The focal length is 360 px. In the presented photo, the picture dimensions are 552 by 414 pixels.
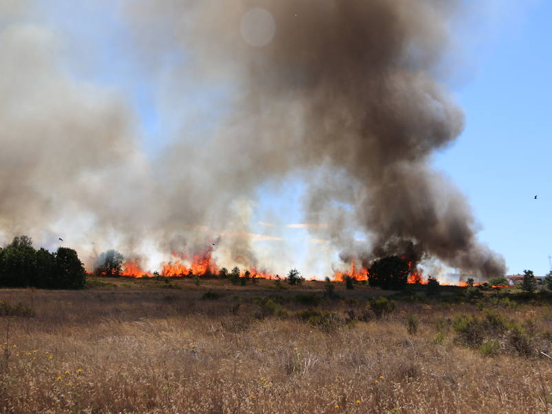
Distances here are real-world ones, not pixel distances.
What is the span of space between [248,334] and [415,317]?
26.1ft

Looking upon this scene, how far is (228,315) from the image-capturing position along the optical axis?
1521 cm

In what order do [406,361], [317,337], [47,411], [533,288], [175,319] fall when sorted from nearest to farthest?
1. [47,411]
2. [406,361]
3. [317,337]
4. [175,319]
5. [533,288]

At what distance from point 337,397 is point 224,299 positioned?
2055cm

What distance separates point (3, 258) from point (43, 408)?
58.0 meters

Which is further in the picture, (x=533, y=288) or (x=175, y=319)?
(x=533, y=288)

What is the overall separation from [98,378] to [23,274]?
5470cm

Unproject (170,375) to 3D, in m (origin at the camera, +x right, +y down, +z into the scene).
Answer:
(-1.85, 2.94, 6.29)

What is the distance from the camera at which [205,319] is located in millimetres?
13728

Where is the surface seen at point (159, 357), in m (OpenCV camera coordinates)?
(-2.44, 3.16, 7.54)

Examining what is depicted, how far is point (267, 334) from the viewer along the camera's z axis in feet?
35.8

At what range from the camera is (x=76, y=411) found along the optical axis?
4.92 m

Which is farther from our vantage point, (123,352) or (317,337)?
(317,337)

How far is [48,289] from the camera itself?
46.1 m

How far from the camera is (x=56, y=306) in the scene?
18390mm

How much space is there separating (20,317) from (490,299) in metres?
29.9

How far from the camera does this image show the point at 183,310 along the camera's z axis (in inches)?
687

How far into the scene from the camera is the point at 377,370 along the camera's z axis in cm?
715

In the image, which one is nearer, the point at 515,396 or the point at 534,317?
the point at 515,396

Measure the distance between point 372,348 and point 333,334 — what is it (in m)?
2.04

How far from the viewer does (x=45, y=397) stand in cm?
516

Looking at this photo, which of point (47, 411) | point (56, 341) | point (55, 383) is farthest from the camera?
point (56, 341)

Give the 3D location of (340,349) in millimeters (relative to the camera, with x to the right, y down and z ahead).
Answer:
(1581, 3516, 8992)
